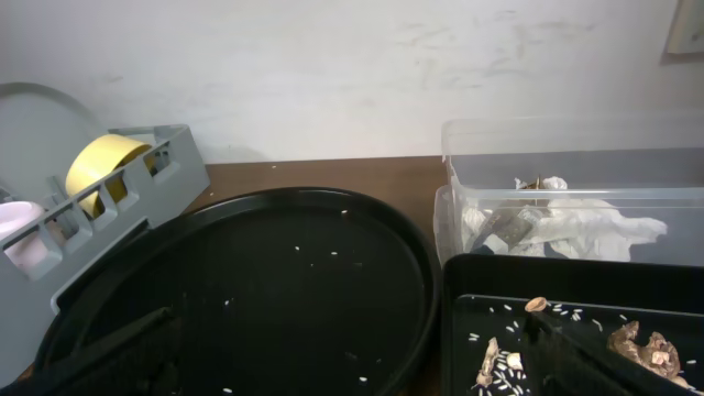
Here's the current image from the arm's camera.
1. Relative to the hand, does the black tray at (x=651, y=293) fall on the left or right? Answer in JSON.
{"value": "right"}
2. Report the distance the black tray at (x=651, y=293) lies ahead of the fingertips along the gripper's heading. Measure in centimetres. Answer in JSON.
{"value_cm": 15.6}
